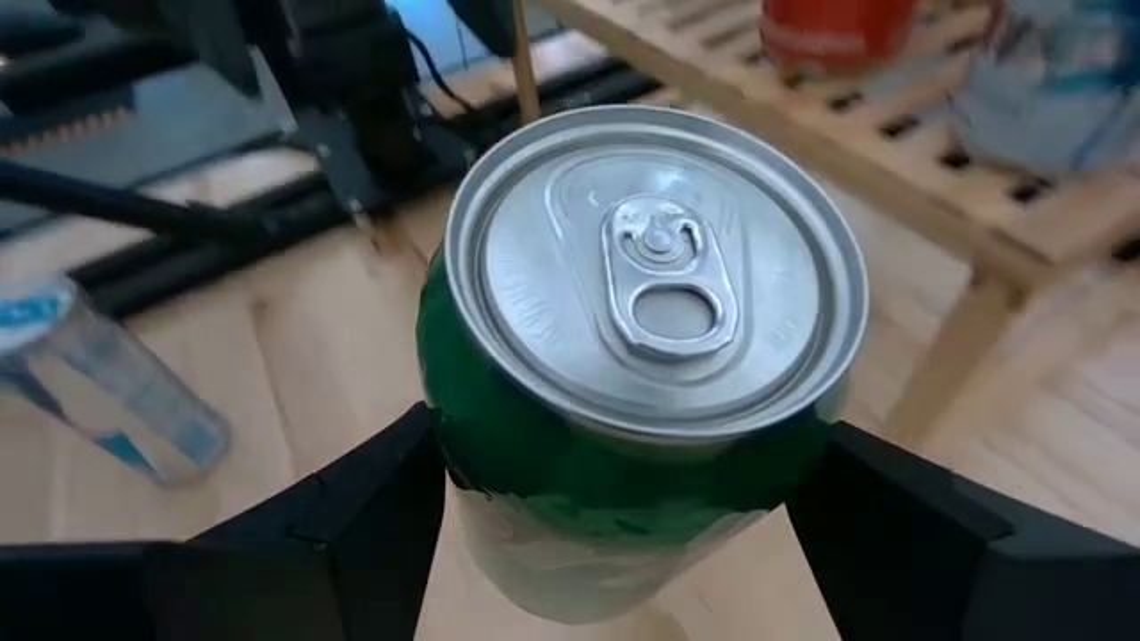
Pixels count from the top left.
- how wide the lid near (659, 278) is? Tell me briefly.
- I'd say 0.058 m.
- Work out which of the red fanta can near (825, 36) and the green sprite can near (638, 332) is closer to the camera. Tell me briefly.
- The green sprite can is nearer the lens.
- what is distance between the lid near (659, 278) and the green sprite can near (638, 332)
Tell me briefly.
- Roughly 0.009 m in a straight line.
